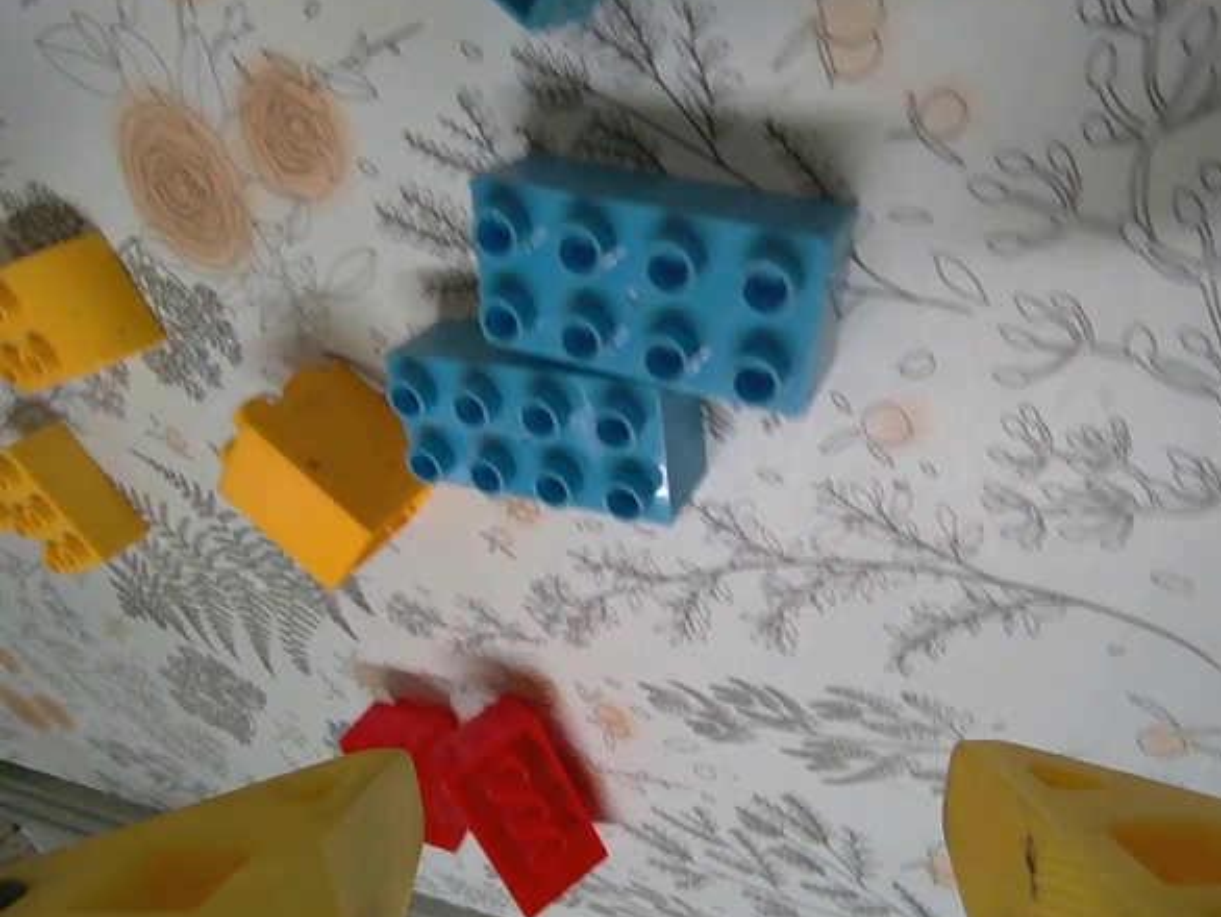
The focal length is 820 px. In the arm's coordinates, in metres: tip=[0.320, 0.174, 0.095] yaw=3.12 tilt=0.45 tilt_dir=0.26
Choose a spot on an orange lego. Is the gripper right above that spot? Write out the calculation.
Orange lego: pixel (76, 315)
Spot straight below the gripper: (856, 443)
Gap right in the picture: about -0.204 m
Gap up in the picture: about 0.005 m
Picture right, in the arm's axes = (cos(yaw), sin(yaw)) = (cos(3.12), sin(3.12)) = (-1.000, 0.022)
Picture up, in the arm's axes = (-sin(yaw), cos(yaw)) = (-0.022, -1.000)
Move = gap right * picture right + gap up * picture up = -0.204 * (-1.000, 0.022) + 0.005 * (-0.022, -1.000) = (0.204, -0.009) m
Goal = tip + move = (0.320, 0.174) + (0.204, -0.009) = (0.524, 0.165) m
Length of the move = sqrt(0.204^2 + (-0.009)^2) = 0.204 m
Lined up (within 0.02 m)? 0.204 >= 0.02, so no
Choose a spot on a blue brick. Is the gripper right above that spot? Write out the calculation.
Blue brick: pixel (503, 422)
Spot straight below the gripper: (856, 443)
Gap right in the picture: about -0.067 m
Gap up in the picture: about 0.002 m
Picture right, in the arm's axes = (cos(yaw), sin(yaw)) = (cos(3.12), sin(3.12)) = (-1.000, 0.022)
Picture up, in the arm's axes = (-sin(yaw), cos(yaw)) = (-0.022, -1.000)
Move = gap right * picture right + gap up * picture up = -0.067 * (-1.000, 0.022) + 0.002 * (-0.022, -1.000) = (0.067, -0.003) m
Goal = tip + move = (0.320, 0.174) + (0.067, -0.003) = (0.387, 0.171) m
Length of the move = sqrt(0.067^2 + (-0.003)^2) = 0.067 m
Lined up (within 0.02 m)? 0.067 >= 0.02, so no
